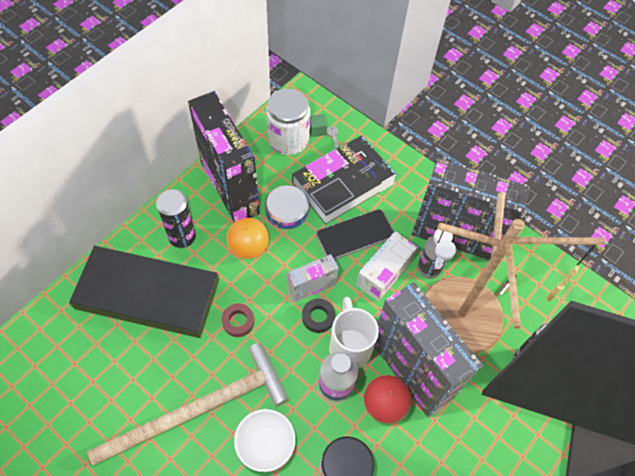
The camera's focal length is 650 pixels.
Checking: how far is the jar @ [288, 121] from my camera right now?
Approx. 1.25 m.
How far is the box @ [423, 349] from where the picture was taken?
Approx. 0.95 m.
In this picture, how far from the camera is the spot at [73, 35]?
Approx. 2.68 m.
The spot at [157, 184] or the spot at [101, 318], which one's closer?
The spot at [101, 318].
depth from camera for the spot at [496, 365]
Approx. 1.15 m.
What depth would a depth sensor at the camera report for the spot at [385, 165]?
Approx. 1.30 m.
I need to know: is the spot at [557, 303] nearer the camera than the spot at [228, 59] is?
Yes.
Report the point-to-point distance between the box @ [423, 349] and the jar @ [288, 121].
Approx. 0.53 m.
